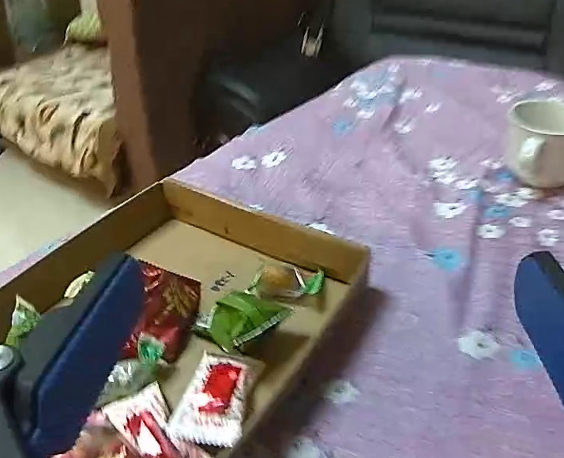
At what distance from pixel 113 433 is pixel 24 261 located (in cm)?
21.8

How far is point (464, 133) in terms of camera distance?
521 millimetres

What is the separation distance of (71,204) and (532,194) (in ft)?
6.371

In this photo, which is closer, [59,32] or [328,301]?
[328,301]

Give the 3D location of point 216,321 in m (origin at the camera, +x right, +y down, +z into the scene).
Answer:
(-0.041, 0.059, 0.301)

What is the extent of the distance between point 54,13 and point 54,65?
81.0 centimetres

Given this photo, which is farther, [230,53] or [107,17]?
[230,53]

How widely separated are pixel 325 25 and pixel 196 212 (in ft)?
4.682

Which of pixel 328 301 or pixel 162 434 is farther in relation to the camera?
pixel 328 301

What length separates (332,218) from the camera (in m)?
0.417

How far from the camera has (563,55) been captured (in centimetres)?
118.8

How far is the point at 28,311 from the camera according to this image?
0.296m

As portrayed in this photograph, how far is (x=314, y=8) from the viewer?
1729 millimetres

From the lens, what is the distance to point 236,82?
4.568 ft

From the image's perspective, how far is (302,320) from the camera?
0.327m

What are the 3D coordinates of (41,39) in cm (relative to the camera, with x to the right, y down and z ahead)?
(-166.6, -118.8, 282.5)

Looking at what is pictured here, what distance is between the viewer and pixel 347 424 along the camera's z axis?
0.261m

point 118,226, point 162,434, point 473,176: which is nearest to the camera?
point 162,434

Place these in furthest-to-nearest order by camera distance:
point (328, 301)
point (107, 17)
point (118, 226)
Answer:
point (107, 17)
point (118, 226)
point (328, 301)

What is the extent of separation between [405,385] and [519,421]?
0.072m

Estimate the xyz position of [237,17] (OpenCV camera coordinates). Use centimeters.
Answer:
(-15.6, -68.4, 148.4)

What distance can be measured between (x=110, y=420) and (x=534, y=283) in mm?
237

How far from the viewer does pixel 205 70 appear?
58.32 inches
